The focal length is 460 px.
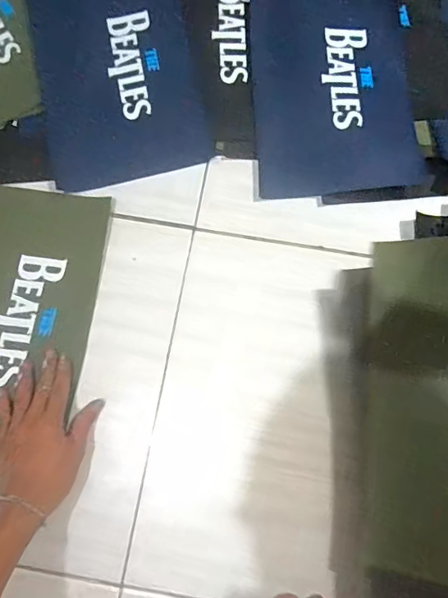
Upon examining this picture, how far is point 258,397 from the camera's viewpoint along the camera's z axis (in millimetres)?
573

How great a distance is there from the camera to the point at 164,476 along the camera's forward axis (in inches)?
21.10

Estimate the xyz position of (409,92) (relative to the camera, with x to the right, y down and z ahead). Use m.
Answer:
(0.246, -0.274, 0.595)

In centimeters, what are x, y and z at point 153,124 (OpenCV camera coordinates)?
(-9.4, -23.1, 61.1)

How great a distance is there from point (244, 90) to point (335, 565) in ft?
1.897

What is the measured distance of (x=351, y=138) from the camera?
578mm

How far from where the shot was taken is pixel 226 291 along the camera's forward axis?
572mm

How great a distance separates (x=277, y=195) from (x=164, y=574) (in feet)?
1.494

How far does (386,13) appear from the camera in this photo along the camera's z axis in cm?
62.2

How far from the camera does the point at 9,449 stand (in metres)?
0.488

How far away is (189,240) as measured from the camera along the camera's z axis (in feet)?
1.896

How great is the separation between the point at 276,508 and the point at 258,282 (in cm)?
25.9

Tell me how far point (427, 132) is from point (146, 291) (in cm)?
41.1

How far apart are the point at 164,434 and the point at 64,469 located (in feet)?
0.360

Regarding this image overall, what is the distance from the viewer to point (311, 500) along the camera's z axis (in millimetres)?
516

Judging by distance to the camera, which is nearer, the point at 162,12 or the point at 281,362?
the point at 281,362

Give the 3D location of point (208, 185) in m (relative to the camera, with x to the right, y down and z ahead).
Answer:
(-0.019, -0.145, 0.588)

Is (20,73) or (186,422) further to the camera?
(20,73)

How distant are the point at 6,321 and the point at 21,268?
0.067m

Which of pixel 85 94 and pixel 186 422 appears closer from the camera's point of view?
pixel 186 422

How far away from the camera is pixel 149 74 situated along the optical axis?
0.623 m
